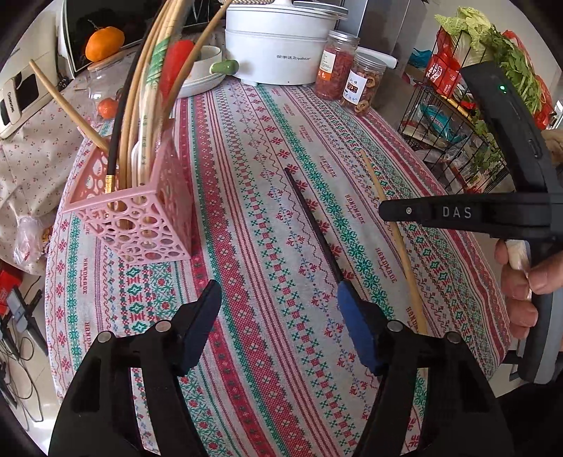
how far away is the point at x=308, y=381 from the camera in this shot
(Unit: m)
Approximately 0.142 m.

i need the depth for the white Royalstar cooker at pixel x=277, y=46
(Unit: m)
Approximately 0.276 m.

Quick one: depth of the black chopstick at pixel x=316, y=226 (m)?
Approximately 0.214 m.

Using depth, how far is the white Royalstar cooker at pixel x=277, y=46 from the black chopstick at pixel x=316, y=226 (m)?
Approximately 0.324 m.

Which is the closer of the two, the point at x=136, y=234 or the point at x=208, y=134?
The point at x=136, y=234.

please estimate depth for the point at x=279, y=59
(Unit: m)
Approximately 0.301 m.

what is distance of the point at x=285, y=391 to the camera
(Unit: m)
Approximately 0.137 m.

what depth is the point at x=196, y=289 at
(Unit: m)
Approximately 0.172 m.

